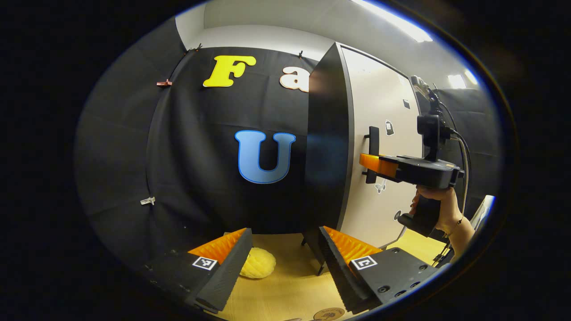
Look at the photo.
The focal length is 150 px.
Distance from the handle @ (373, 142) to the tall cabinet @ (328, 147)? 16.4 cm
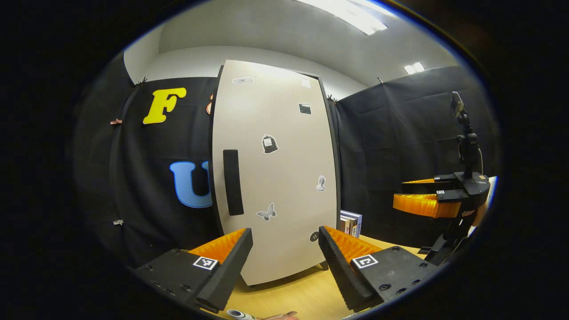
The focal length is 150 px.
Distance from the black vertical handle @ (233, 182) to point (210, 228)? 62.9 cm
